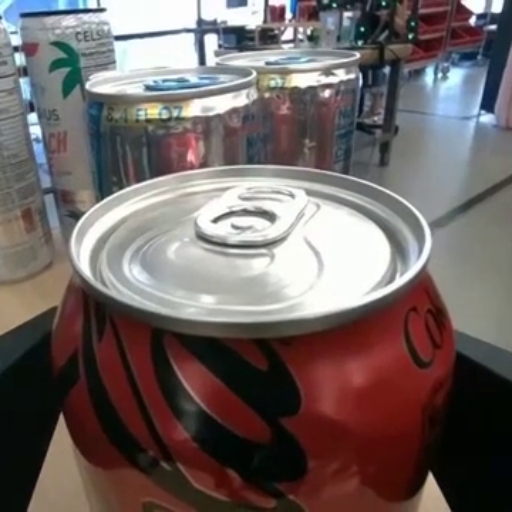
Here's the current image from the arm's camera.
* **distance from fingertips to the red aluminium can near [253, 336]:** 52 mm
